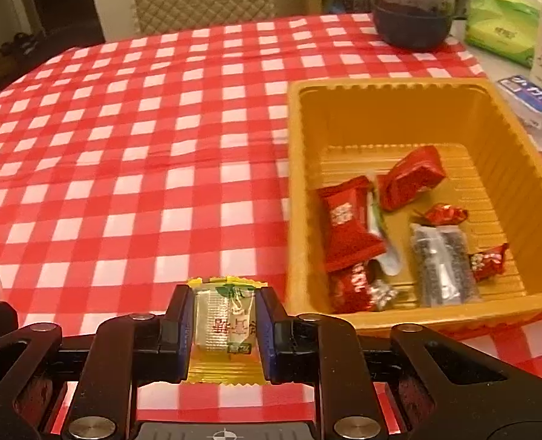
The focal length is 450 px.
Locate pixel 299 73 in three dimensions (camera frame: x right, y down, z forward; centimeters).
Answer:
(3.9, -19.1, 57.1)

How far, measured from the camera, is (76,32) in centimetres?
281.4

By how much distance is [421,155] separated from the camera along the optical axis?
37.5cm

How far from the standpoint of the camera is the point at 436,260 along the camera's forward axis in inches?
12.60

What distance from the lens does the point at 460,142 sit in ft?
1.451

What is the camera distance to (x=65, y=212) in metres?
0.419

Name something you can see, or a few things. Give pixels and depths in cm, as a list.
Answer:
- yellow-edged packet (225, 324): 13.2 cm
- orange tray (301, 194): 31.9 cm

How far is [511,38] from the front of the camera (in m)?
0.564

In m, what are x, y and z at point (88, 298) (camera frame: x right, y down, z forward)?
(-0.147, 0.066, 0.344)

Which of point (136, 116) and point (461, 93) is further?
point (136, 116)

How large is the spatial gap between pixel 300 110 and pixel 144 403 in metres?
0.273

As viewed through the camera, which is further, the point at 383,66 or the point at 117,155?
the point at 383,66

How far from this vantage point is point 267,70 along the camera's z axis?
58.3 centimetres

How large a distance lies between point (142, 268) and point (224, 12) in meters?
1.069

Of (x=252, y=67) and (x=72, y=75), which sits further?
(x=72, y=75)

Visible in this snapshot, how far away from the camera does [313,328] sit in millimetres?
98

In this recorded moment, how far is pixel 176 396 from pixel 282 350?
21.8 cm

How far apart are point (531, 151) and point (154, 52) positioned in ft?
1.873
